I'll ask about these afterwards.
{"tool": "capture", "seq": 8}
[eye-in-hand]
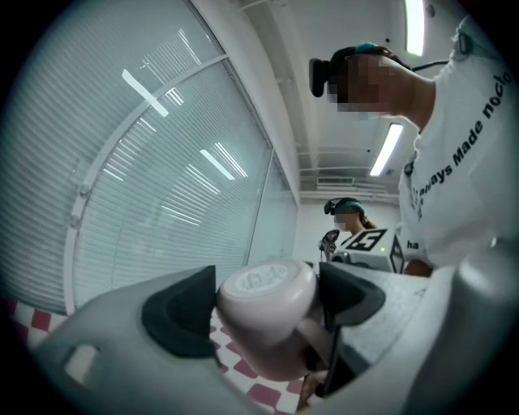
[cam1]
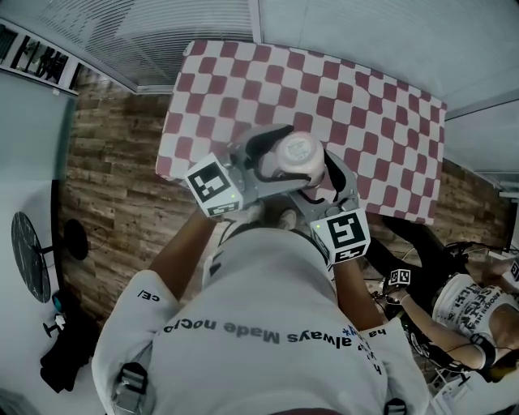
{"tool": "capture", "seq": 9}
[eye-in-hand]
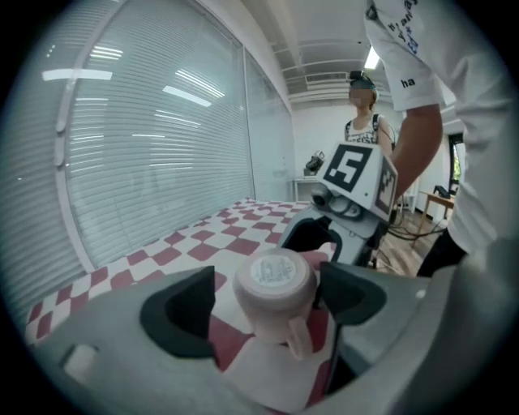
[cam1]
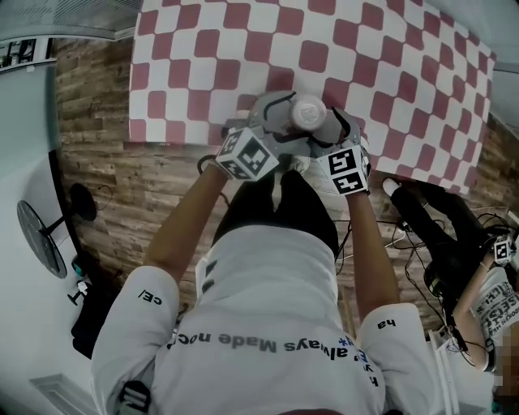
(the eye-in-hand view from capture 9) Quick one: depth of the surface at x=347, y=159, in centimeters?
11 cm
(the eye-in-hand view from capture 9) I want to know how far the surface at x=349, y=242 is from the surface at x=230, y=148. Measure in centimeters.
85 cm
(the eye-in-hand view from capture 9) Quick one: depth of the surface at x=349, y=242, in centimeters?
11 cm
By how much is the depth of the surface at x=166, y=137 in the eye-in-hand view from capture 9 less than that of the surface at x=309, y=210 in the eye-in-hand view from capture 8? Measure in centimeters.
298 cm
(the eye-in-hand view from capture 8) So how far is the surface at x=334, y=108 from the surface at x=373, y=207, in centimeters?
272 cm
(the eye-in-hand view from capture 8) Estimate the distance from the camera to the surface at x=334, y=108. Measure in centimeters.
161 cm
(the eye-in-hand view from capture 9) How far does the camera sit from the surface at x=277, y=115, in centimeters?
166 cm
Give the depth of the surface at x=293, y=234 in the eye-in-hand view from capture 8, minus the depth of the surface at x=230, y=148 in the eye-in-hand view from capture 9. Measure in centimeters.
214 cm
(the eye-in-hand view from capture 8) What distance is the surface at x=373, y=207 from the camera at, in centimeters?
273 cm
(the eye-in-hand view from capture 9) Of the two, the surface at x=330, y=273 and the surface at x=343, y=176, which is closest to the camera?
The surface at x=330, y=273
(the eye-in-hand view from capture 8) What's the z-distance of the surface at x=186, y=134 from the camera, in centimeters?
49 cm
